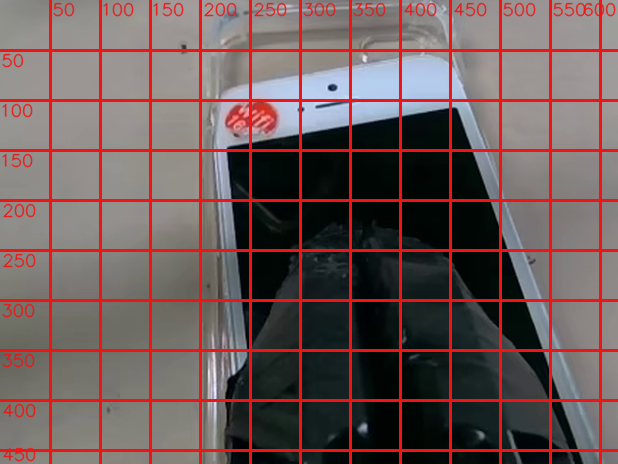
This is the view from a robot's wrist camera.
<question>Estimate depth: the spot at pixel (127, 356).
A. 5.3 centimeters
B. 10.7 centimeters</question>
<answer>B.</answer>
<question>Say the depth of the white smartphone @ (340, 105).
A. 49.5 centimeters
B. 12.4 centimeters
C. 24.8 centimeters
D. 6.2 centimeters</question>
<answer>B.</answer>
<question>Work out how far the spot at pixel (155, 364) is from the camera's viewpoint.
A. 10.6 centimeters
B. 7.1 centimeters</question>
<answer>A.</answer>
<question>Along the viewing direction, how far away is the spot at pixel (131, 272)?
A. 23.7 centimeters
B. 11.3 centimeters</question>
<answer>B.</answer>
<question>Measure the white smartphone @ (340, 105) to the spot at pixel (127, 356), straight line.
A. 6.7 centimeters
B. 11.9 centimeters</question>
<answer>A.</answer>
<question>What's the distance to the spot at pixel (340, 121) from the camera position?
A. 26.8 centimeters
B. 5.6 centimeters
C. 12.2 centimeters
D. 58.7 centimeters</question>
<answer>C.</answer>
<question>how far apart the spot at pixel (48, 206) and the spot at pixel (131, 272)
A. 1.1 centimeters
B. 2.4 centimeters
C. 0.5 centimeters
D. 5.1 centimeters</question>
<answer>B.</answer>
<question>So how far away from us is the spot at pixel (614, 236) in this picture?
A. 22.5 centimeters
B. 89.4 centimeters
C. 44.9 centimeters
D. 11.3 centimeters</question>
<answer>D.</answer>
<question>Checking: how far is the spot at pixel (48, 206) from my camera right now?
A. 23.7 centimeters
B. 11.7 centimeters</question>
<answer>B.</answer>
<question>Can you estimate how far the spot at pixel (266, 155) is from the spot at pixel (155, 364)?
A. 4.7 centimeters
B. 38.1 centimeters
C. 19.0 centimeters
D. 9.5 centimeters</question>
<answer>A.</answer>
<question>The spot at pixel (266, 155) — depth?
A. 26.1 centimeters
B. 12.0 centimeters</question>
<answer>B.</answer>
